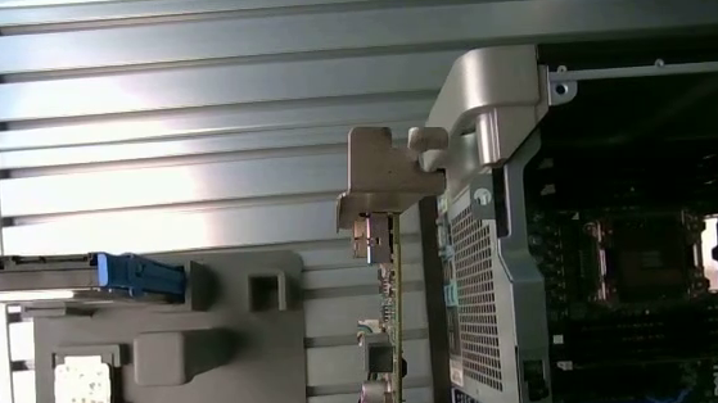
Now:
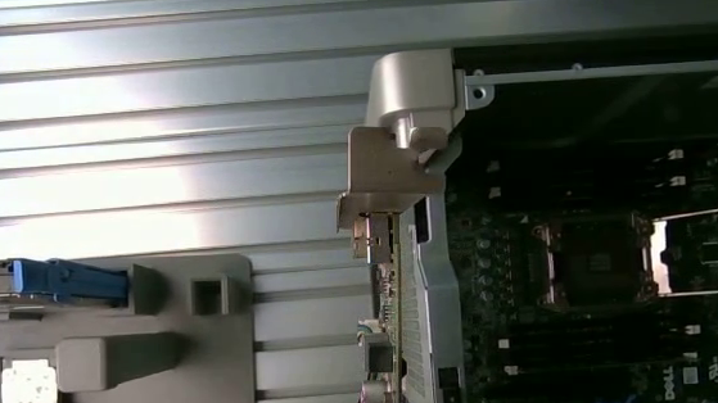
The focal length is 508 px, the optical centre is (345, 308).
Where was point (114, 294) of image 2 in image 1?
[174, 290]
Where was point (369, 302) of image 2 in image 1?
[420, 298]
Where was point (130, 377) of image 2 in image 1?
[197, 372]
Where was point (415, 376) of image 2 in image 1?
[484, 370]
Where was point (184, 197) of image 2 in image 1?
[235, 193]
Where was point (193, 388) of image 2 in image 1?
[245, 384]
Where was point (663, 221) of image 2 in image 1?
[714, 218]
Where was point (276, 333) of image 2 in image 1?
[324, 329]
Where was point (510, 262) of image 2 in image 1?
[562, 258]
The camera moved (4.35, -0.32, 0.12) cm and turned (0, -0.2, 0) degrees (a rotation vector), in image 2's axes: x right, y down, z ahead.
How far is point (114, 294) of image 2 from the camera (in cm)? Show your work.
In image 1: (174, 290)
Lens distortion: small
With the camera's turn undone = (174, 290) rotated by (0, 0.2, 0) degrees = (176, 290)
Disparity in x = 176 − 114 = 62 px
Pixels from centre = 176 − 345 = -169 px
Depth = (focal length × move right − pixels from centre × move ahead) ÷ disparity = (508 × 4.35 − (-169) × 0.12) ÷ 62 = (2209.8 − (-20.28)) ÷ 62 = 2230.08 ÷ 62 = 36.0 cm
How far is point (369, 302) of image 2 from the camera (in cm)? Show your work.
In image 1: (420, 298)
Lens distortion: small
With the camera's turn undone = (420, 298) rotated by (0, 0.2, 0) degrees = (422, 298)
Disparity in x = 422 − 369 = 53 px
Pixels from centre = 422 − 345 = 77 px
Depth = (focal length × move right − pixels from centre × move ahead) ÷ disparity = (508 × 4.35 − 77 × 0.12) ÷ 53 = (2209.8 − 9.24) ÷ 53 = 2200.56 ÷ 53 = 41.5 cm
